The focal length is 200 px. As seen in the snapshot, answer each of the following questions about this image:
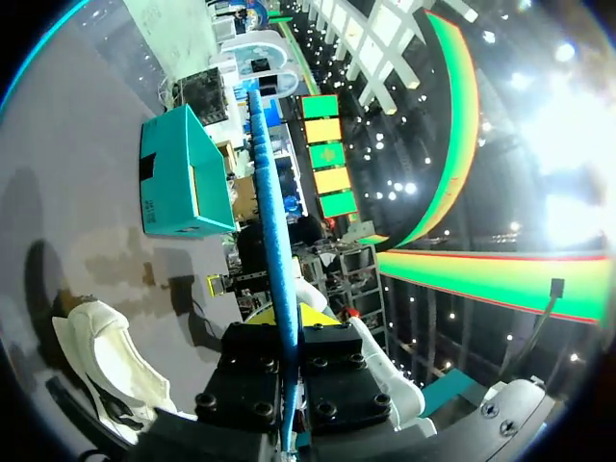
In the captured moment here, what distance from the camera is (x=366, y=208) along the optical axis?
22.730ft

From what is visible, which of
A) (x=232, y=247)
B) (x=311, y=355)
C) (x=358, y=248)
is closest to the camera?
(x=311, y=355)

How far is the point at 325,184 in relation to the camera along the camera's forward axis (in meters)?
6.416

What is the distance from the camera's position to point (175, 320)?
38.7 centimetres

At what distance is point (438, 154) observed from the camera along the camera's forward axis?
376.7cm

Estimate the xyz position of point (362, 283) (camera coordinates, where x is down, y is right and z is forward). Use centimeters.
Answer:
(66.8, 76.7, 243.9)

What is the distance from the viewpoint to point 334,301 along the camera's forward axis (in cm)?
257.7

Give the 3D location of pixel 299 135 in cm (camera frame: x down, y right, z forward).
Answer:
(-312.2, -5.9, 618.0)

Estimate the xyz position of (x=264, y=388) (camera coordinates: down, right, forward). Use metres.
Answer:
(0.055, -0.013, 0.054)

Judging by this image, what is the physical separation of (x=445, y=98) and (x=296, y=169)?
15.401 feet

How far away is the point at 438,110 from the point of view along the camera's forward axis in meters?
3.239

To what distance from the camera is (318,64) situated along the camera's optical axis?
617.4 cm

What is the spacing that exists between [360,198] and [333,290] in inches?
199.34

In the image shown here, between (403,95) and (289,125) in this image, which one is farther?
(289,125)

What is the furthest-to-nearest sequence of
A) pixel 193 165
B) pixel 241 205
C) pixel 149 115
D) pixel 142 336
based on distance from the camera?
pixel 241 205 > pixel 193 165 > pixel 149 115 > pixel 142 336

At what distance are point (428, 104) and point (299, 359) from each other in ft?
17.954

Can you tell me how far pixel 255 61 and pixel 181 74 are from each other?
312.4 centimetres

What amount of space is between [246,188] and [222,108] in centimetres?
139.1

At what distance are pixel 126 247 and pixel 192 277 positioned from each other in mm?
299

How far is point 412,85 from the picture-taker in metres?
3.539

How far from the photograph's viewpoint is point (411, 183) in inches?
195.91

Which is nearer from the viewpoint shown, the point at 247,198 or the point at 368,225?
the point at 247,198

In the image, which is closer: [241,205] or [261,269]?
[261,269]
